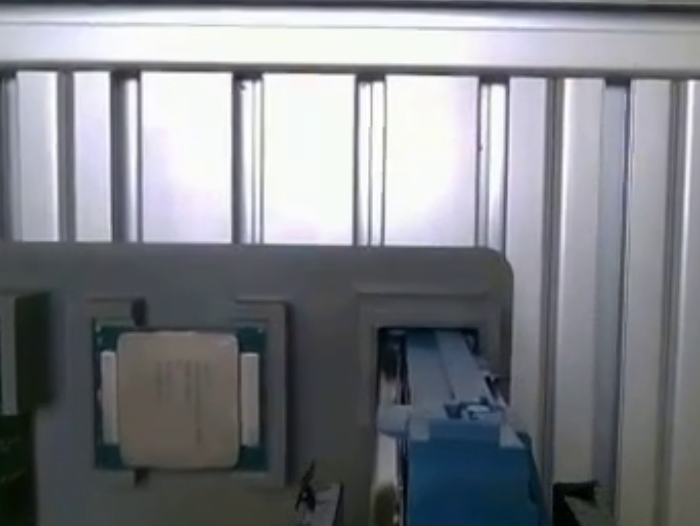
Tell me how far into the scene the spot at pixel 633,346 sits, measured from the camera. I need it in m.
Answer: Its depth is about 0.261m.
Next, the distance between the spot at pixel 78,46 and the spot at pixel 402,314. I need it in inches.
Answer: roughly 5.3in
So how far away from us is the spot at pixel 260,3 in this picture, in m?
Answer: It's roughly 0.263m from the lens.
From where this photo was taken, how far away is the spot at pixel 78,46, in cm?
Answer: The camera is 26.5cm from the spot at pixel 78,46.
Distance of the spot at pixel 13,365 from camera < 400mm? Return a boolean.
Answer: true
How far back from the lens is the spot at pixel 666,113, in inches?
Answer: Somewhere near 10.1in.
